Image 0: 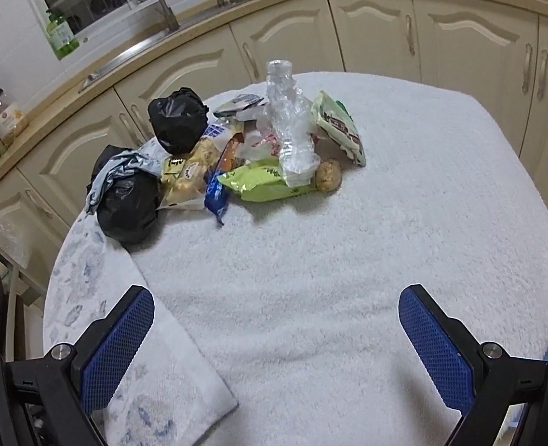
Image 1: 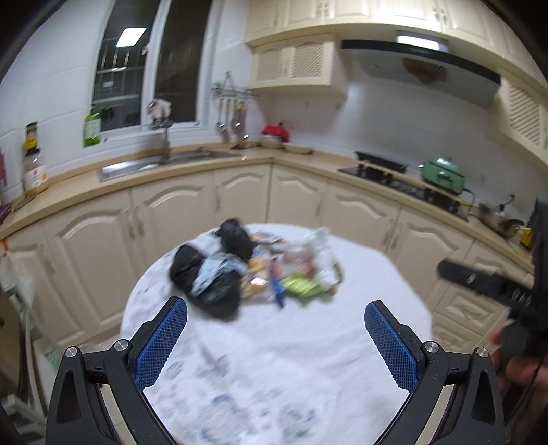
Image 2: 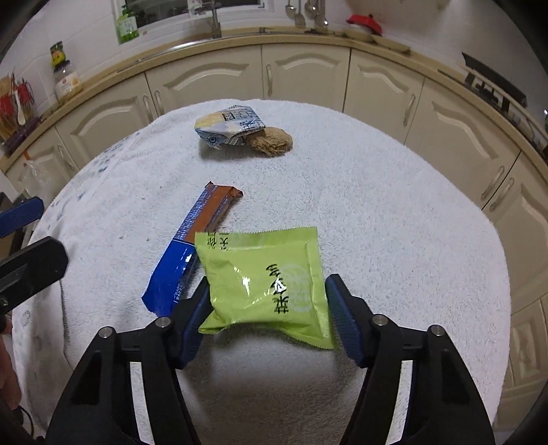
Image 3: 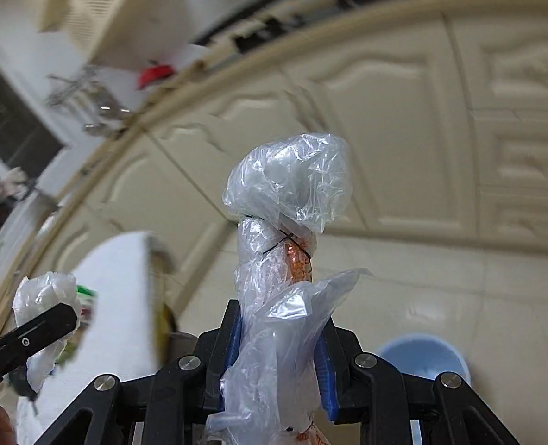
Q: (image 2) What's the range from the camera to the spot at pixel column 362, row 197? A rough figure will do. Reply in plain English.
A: Roughly 6 inches.
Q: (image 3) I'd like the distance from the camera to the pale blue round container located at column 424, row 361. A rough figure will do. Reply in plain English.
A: Approximately 23 inches.
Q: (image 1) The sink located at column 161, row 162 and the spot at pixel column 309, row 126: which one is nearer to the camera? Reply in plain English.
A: It's the sink located at column 161, row 162.
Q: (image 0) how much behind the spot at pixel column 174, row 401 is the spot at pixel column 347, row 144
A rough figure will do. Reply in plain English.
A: Around 3 inches, I think.
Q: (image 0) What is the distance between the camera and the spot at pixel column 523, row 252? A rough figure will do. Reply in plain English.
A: I'd say 6 inches.
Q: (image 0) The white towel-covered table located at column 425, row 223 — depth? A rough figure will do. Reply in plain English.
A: The white towel-covered table located at column 425, row 223 sits about 8 inches away.
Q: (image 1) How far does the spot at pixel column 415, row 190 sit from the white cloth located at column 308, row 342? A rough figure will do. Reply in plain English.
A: About 44 inches.
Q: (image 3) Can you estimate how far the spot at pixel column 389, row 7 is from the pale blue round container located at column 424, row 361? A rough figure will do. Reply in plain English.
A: About 31 inches apart.
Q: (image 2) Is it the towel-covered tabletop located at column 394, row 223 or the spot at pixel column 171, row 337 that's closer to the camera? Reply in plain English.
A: That's the spot at pixel column 171, row 337.
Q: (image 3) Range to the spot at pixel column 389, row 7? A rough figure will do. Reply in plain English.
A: About 16 inches from the camera.
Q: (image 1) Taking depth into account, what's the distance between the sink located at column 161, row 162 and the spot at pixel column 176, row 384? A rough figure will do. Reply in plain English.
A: roughly 42 inches
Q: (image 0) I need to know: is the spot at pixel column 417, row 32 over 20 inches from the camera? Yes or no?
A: yes
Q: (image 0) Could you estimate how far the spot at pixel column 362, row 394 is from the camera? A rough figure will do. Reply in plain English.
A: 6 inches or so.
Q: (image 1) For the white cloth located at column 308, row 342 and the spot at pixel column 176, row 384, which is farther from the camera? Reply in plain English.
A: That's the white cloth located at column 308, row 342.
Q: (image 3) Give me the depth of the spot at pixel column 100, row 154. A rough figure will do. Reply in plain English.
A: Estimated at 57 inches.
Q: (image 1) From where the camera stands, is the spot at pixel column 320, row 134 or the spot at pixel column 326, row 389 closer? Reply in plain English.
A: Closer: the spot at pixel column 326, row 389
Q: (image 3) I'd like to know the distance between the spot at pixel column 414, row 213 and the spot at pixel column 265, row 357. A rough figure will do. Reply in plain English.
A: About 35 inches apart.
